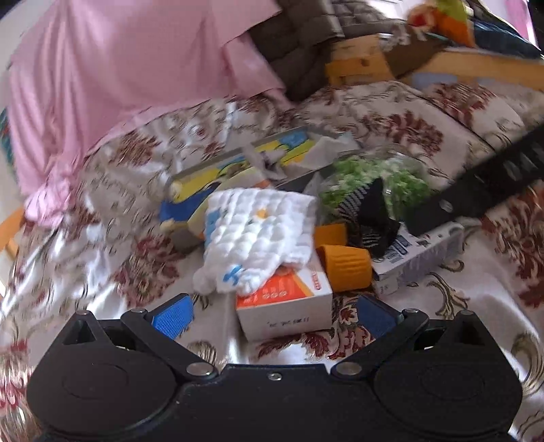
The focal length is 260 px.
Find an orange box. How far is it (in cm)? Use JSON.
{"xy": [293, 303], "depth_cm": 19.2}
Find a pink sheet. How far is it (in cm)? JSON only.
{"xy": [97, 69], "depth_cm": 66.9}
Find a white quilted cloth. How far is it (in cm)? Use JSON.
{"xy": [257, 231], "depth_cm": 23.7}
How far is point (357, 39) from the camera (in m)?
0.583
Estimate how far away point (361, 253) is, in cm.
22.0
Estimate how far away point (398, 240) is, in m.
0.232
